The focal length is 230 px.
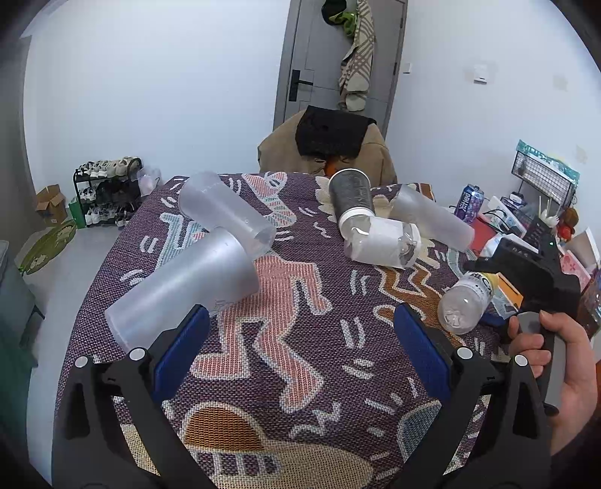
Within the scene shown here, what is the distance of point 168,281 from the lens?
185mm

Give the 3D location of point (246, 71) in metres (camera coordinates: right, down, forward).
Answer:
(-0.370, -1.161, 1.240)

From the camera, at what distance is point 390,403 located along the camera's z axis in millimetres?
172

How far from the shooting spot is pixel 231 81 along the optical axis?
1262mm

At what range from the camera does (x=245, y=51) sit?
1142 mm

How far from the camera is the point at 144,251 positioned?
0.928 feet

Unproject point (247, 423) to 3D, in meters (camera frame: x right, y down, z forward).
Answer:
(-0.045, 0.155, 0.147)

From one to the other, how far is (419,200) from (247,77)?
4.849 ft

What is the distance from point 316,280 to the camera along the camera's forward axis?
30.4 cm

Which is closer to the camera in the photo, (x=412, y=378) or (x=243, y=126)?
(x=412, y=378)

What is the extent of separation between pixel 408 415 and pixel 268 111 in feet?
5.672

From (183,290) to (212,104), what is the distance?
63.19 inches

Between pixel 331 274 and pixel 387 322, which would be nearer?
pixel 387 322

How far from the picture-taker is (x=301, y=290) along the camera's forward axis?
28.5 centimetres

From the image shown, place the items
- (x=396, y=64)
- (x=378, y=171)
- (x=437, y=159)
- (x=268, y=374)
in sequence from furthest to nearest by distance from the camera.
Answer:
(x=396, y=64) > (x=437, y=159) > (x=378, y=171) > (x=268, y=374)

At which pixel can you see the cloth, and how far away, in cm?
(301, 301), 27.1 cm

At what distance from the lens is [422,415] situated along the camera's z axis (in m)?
0.158

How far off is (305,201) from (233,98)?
1.351m
